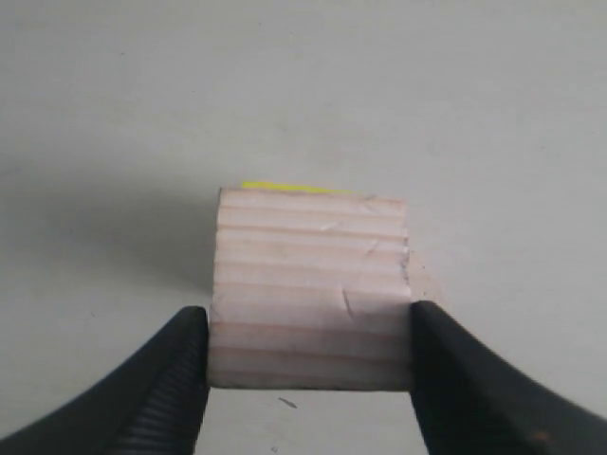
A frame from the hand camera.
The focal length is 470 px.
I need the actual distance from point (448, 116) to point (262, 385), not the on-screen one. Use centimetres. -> 32.7
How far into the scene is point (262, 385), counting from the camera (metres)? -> 0.080
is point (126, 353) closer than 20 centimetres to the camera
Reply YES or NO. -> NO.
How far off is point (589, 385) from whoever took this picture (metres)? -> 0.322
